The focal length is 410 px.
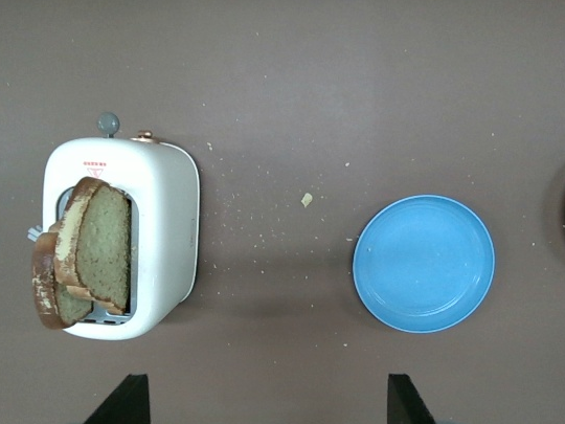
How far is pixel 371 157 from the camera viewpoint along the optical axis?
0.57 m

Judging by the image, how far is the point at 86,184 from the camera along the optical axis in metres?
0.37

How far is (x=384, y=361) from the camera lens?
0.60m

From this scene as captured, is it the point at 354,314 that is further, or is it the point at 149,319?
the point at 354,314

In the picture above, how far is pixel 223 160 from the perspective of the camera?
58.3 centimetres

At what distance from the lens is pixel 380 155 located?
570 millimetres

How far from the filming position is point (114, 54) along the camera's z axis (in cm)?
57.6

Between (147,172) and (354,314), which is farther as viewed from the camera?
(354,314)

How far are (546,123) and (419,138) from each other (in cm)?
17.7

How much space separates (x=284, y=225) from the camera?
1.930 ft

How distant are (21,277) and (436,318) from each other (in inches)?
24.60

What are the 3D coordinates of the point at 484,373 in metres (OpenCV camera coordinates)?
(0.309, 0.246, 0.595)

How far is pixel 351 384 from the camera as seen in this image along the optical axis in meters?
0.61

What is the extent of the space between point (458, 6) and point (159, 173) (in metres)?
0.45

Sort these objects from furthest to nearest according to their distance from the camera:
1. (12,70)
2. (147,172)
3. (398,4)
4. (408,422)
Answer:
1. (12,70)
2. (398,4)
3. (147,172)
4. (408,422)

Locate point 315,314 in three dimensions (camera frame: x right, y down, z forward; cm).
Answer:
(5.0, 15.4, 60.0)

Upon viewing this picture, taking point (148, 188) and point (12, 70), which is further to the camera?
point (12, 70)

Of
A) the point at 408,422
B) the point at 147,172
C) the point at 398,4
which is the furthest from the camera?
the point at 398,4

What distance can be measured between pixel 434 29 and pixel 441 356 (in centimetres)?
46.8

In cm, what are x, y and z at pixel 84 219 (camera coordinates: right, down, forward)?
(-17.1, 0.7, 35.4)

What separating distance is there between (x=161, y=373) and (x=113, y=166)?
1.164ft

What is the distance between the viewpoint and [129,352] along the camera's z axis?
62.2 centimetres

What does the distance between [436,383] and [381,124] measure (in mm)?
399
